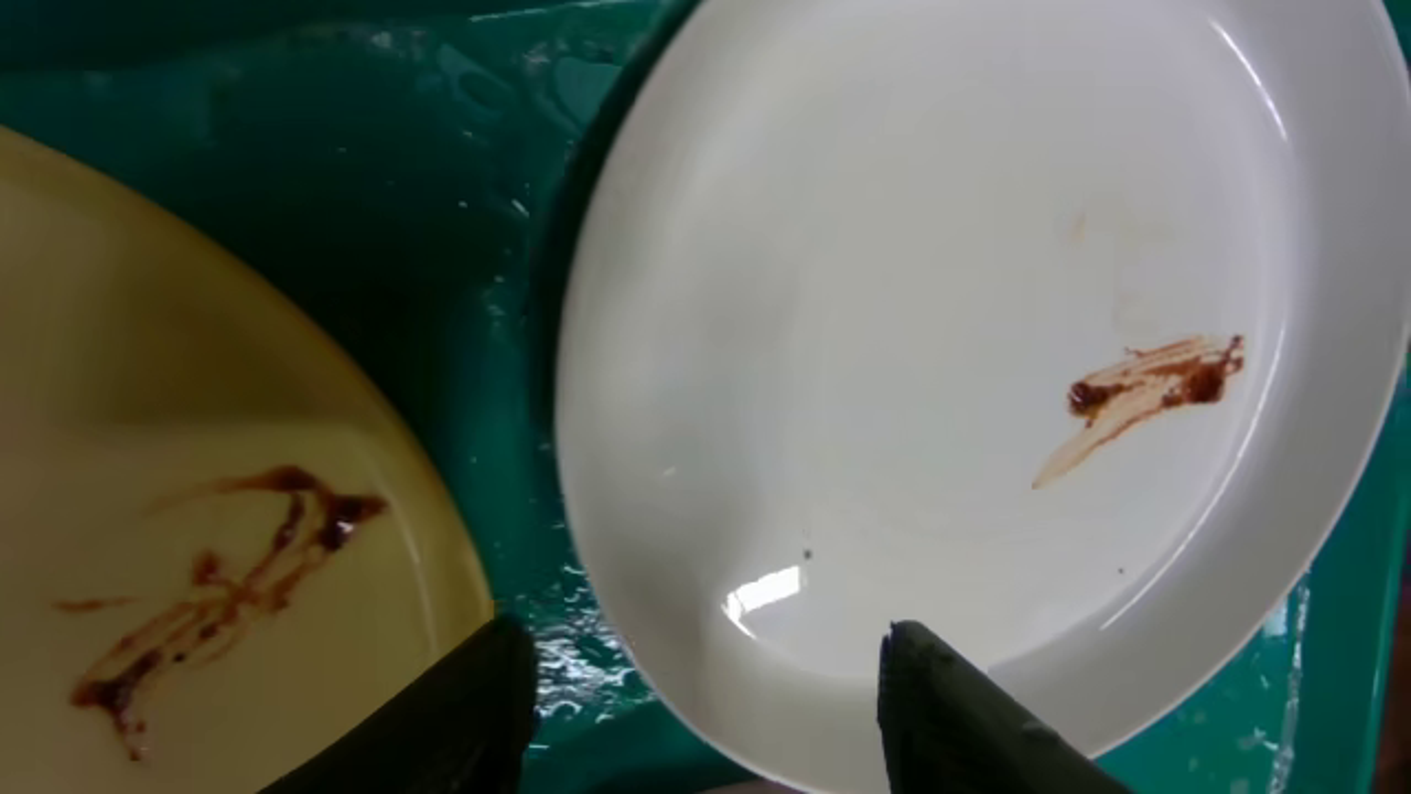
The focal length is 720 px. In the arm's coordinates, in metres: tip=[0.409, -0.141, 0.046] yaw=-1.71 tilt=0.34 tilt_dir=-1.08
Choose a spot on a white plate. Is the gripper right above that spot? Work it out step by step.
White plate: at (949, 197)
Going straight down, the gripper lands at: (648, 538)
Error right in the image ≈ 0.061 m
Error up in the image ≈ 0.060 m
Image right, in the arm's axes = (cos(yaw), sin(yaw)) = (cos(-1.71), sin(-1.71)) = (-0.139, -0.990)
Image up, in the arm's axes = (-sin(yaw), cos(yaw)) = (0.990, -0.139)
Move = error right · image right + error up · image up = 0.061 · (-0.139, -0.990) + 0.060 · (0.990, -0.139) = (0.051, -0.069) m
Target = tip + move = (0.409, -0.141) + (0.051, -0.069) = (0.460, -0.210) m
Distance to move = √(0.051² + (-0.069)²) = 0.086 m
Lined up (within 0.02 m)? 0.086 ≥ 0.02, so no
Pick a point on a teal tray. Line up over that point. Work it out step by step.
Teal tray: at (369, 133)
Going straight down, the gripper lands at: (648, 538)
Error right in the image ≈ -0.041 m
Error up in the image ≈ 0.068 m
Image right, in the arm's axes = (cos(yaw), sin(yaw)) = (cos(-1.71), sin(-1.71)) = (-0.139, -0.990)
Image up, in the arm's axes = (-sin(yaw), cos(yaw)) = (0.990, -0.139)
Move = error right · image right + error up · image up = -0.041 · (-0.139, -0.990) + 0.068 · (0.990, -0.139) = (0.073, 0.031) m
Target = tip + move = (0.409, -0.141) + (0.073, 0.031) = (0.482, -0.110) m
Distance to move = √(0.073² + 0.031²) = 0.079 m
Lined up before moving (within 0.02 m)? 0.079 ≥ 0.02, so no
